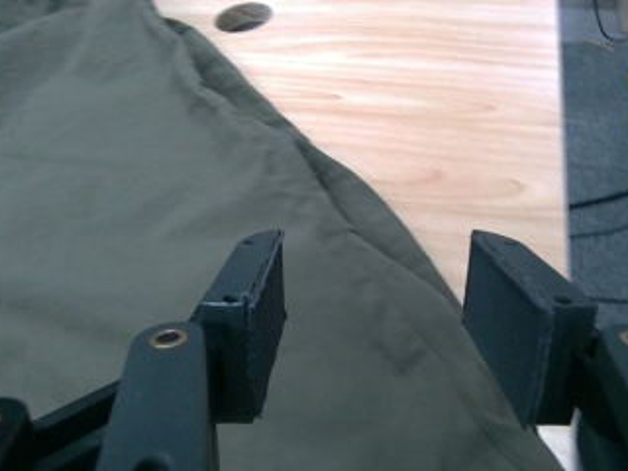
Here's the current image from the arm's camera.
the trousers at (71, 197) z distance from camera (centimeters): 25.0
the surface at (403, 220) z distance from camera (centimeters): 21.7
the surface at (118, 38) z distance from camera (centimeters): 32.0
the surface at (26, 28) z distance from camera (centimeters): 32.9
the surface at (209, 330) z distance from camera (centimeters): 7.3
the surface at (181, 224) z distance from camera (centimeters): 22.3
